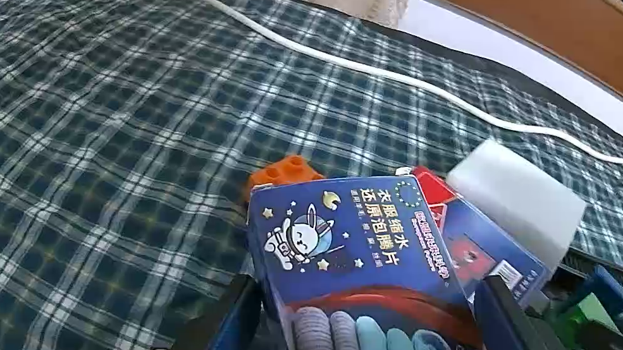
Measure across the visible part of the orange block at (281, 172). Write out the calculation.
Real size: about 3.4 cm
Edges: (247, 181), (310, 166)
Size in the image = sqrt((310 - 247)^2 + (181 - 166)^2) = 65 px
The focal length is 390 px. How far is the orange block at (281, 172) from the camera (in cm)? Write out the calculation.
Depth = focal length * real size / size in the image = 390 * 3.4 / 65 = 20.4 cm
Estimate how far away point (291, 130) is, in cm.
24.7
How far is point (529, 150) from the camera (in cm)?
32.4
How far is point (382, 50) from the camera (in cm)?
38.4
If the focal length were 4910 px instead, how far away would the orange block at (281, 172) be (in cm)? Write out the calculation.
Depth = focal length * real size / size in the image = 4910 * 3.4 / 65 = 256.8 cm
